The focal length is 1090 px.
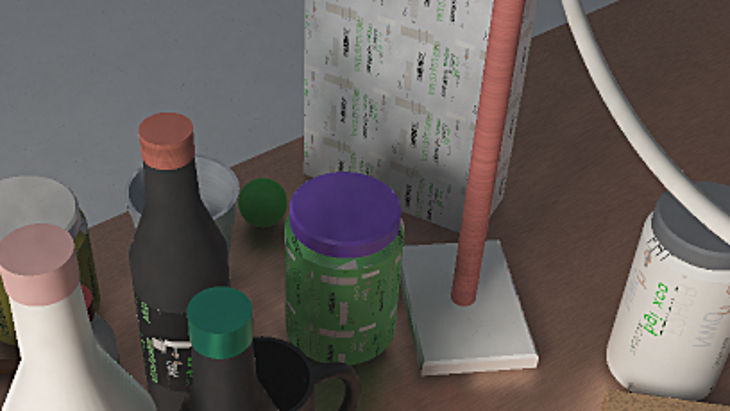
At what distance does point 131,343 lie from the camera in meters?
0.778

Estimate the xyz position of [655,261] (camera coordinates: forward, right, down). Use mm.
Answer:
(691, 181, 36)

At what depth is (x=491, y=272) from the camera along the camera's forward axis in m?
0.830

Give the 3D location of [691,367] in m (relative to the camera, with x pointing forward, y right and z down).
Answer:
(0.726, 0.215, 0.107)

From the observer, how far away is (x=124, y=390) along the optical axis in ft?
1.560

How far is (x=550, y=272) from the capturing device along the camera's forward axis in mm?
855

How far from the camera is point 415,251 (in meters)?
0.844

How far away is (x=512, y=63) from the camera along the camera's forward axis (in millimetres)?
667

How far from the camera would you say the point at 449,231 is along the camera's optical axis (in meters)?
0.886

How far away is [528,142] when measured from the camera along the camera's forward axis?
97.9 cm

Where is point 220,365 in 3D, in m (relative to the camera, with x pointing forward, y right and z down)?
(0.497, -0.067, 0.074)

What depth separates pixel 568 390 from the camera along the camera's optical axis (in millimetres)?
766
